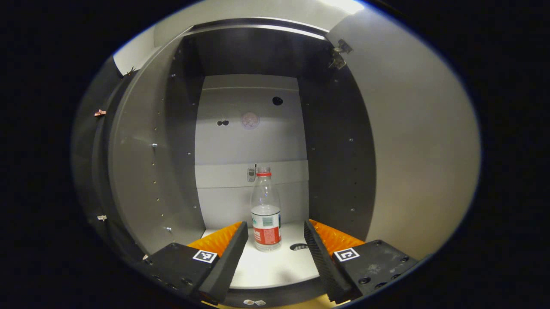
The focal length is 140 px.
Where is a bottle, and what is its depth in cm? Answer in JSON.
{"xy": [264, 198], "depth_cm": 26.8}
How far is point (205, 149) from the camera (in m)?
0.387
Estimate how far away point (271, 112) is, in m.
0.445
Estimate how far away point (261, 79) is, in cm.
45.0
